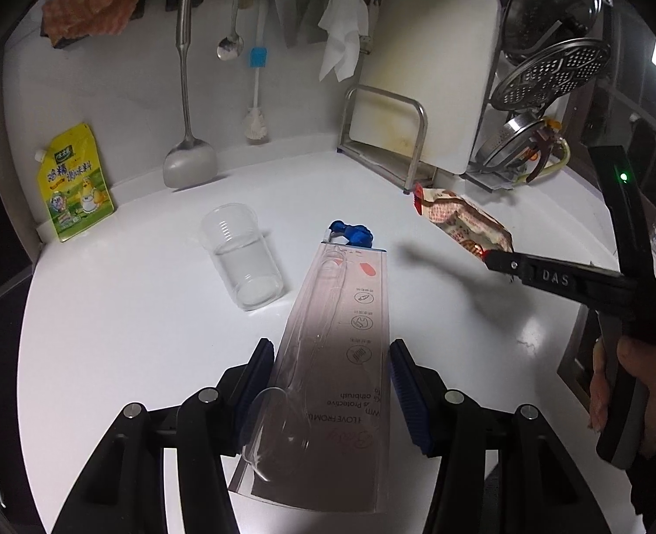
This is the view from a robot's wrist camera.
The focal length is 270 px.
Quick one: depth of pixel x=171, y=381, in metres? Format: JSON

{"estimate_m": 0.186}

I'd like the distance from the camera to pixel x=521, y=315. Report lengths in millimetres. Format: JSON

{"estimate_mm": 276}

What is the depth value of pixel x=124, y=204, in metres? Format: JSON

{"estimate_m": 0.372}

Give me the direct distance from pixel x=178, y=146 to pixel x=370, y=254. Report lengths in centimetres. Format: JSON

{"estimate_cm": 34.3}

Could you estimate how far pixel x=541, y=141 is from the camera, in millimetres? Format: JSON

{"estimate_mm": 329}

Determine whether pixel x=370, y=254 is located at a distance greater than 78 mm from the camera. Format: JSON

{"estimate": true}

